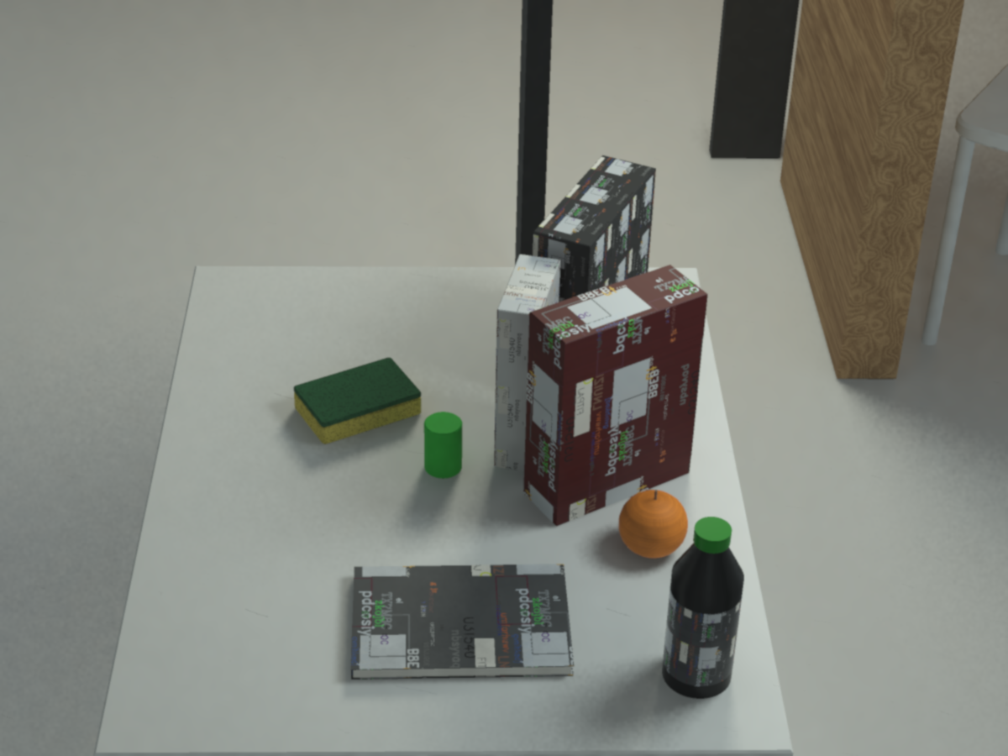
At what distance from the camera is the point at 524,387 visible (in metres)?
1.72

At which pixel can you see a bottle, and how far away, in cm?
(703, 613), 148.2 cm

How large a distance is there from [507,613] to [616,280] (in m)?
0.40

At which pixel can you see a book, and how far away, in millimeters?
(460, 622), 1591 millimeters

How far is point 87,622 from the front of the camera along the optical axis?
276.3cm

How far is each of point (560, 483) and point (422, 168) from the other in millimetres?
2284

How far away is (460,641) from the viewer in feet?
5.16

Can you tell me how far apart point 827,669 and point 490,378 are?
3.423ft

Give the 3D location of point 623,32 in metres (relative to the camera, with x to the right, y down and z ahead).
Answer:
(0.290, -0.838, 4.444)

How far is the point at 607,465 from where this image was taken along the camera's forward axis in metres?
1.71

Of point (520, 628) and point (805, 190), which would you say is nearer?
point (520, 628)

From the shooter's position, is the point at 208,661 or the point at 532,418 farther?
the point at 532,418

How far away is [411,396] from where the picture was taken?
1829 millimetres

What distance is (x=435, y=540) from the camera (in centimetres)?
169.5

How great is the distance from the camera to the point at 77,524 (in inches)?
115.91

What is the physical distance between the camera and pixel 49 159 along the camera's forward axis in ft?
12.77

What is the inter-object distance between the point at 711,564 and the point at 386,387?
1.597 feet

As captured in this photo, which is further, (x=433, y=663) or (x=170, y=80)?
(x=170, y=80)

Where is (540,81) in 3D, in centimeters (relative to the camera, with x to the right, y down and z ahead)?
(5.9, -47.8, 296.1)
